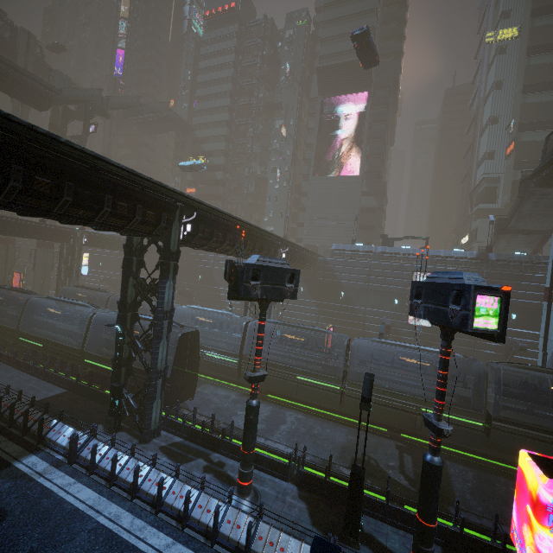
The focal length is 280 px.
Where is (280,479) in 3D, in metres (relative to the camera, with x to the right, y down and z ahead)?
(0.17, 8.95, 12.22)

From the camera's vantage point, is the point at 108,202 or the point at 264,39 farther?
the point at 264,39

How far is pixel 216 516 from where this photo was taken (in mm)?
8883

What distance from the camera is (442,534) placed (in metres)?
9.84

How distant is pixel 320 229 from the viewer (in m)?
49.5

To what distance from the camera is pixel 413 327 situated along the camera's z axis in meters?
33.3

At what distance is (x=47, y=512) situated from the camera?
950cm

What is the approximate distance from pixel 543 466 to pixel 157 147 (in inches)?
3319

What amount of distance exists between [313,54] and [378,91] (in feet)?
53.4

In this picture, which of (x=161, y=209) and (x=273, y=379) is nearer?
(x=161, y=209)

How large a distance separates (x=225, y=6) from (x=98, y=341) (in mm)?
70493

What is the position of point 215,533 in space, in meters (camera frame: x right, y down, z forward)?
(-1.97, 8.32, 8.95)

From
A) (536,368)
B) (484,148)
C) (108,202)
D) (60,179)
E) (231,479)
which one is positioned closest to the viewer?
(60,179)

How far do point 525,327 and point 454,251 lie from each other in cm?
1065

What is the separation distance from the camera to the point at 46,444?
12.6 metres

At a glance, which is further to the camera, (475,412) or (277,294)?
(475,412)

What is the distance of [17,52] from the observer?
45875 mm

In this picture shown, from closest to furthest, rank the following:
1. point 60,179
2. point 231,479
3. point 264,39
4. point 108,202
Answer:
point 60,179, point 108,202, point 231,479, point 264,39

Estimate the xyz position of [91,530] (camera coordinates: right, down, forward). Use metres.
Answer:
(-6.08, 8.32, 9.07)

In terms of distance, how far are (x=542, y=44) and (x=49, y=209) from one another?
224 feet

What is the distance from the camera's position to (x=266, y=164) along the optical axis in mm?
55812

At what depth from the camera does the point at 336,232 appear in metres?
48.4

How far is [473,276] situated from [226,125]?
60.2 m
